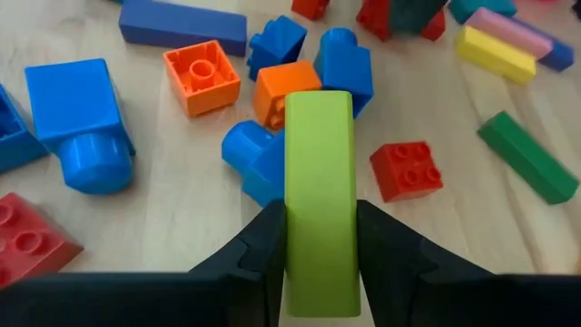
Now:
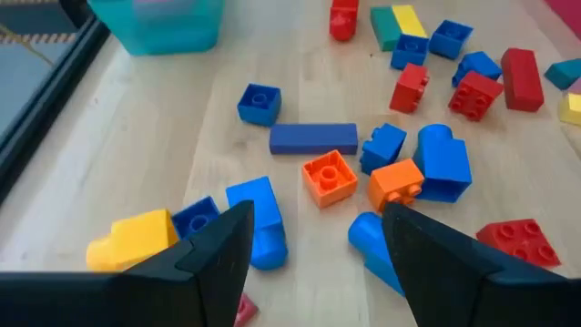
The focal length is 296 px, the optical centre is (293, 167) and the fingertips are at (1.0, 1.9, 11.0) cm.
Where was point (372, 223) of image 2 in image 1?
[253, 134]
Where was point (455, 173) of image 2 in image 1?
[357, 83]
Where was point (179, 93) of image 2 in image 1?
out of view
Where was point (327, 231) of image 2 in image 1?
[197, 147]
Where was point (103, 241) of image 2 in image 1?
out of view
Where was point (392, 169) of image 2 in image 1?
[285, 70]
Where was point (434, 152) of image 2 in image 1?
[336, 57]
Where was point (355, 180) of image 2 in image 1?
[237, 81]
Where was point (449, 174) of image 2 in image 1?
[350, 83]
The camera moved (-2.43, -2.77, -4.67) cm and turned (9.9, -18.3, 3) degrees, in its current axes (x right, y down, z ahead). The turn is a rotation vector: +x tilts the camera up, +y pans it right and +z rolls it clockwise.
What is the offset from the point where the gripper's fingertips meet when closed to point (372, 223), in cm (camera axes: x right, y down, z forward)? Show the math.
In image 1: (253, 134)
Lens distortion: small
Without the rotation = (253, 134) rotated by (-9.9, 18.3, -3) degrees = (348, 185)
Shift in y = 185 - 223 = -38 px
Pixels from centre = 185 - 167 = 18 px
Depth = (focal length * move down - pixels from centre * move ahead) / shift = (296 * (-2.77) - 18 * (-4.67)) / (-38) = (-819.92 - (-84.06)) / (-38) = -735.86 / (-38) = 19.4 cm
Right of the camera = (x - centre x) * depth / focal length = (372 - 293) * 19.4 / 296 = 5.2 cm
Down from the camera = (y - centre y) * depth / focal length = (223 - 167) * 19.4 / 296 = 3.7 cm
Offset = (right, down, depth) - fingertips = (5.2, 3.7, 19.4) - (1.0, 1.9, 11.0) = (4.2, 1.8, 8.4) cm
Would the fingertips close on that exact spot? no
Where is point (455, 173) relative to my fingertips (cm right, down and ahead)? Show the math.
In image 1: (357, 83)
Lens distortion: small
Without the rotation = (357, 83) rotated by (-9.9, 18.3, -3) degrees = (459, 123)
Shift in y = 123 - 173 = -50 px
Pixels from centre = 123 - 167 = -44 px
Depth = (focal length * move down - pixels from centre * move ahead) / shift = (296 * (-2.77) - (-44) * (-4.67)) / (-50) = (-819.92 - 205.48) / (-50) = -1025.4 / (-50) = 20.5 cm
Right of the camera ~ 11.4 cm
Down from the camera ~ 0.5 cm
Offset = (right, down, depth) - fingertips = (11.4, 0.5, 20.5) - (1.0, 1.9, 11.0) = (10.4, -1.4, 9.5) cm
Would the fingertips close on that exact spot? no
